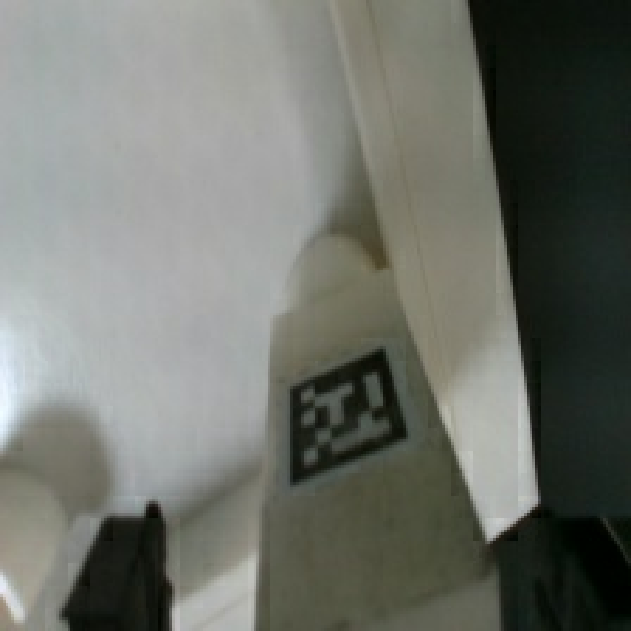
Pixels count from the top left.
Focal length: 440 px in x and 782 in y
The estimated depth of point (x=153, y=407) from the camera is 14.4cm.
Of point (x=350, y=173) and point (x=423, y=229), the more distant from the viewpoint is point (x=350, y=173).
Point (x=116, y=277) appears at a camera distance of 13.5cm.
The scene depth at point (x=80, y=494) is 14.9cm.
From the lens, point (x=167, y=471) is about 15.0cm away.
Measured from the camera, point (x=426, y=102) is 10.5cm away.
